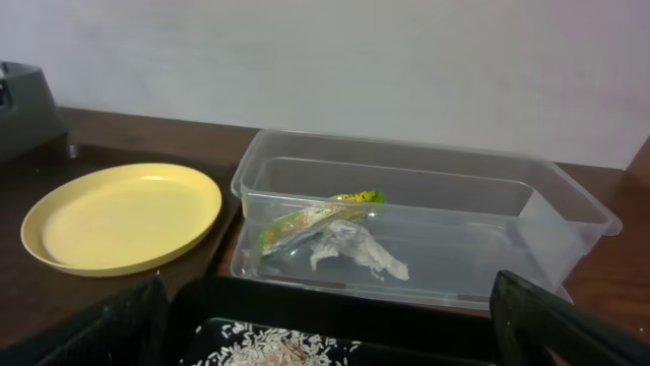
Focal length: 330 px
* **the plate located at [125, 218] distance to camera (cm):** 36
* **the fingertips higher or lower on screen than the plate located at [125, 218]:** lower
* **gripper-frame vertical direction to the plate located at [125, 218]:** down
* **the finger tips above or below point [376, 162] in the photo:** below
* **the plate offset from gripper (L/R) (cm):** 22 left
